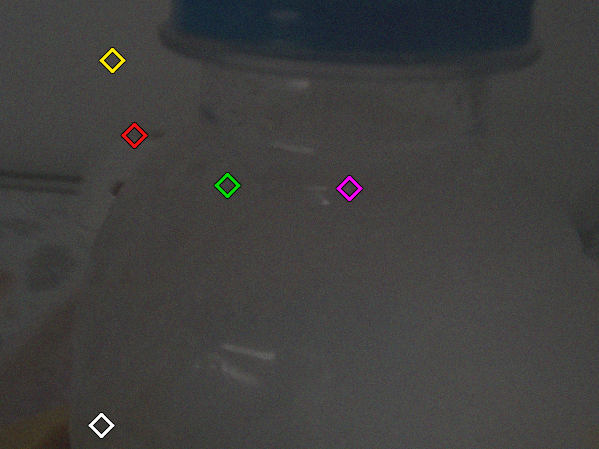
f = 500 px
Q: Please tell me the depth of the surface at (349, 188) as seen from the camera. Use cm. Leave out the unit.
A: 10.4
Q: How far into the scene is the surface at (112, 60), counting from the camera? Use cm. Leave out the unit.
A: 48.7
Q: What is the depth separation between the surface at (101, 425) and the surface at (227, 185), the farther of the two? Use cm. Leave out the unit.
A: 3.2
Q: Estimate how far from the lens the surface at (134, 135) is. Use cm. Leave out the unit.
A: 57.5
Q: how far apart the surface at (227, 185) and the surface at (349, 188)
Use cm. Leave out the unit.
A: 2.5
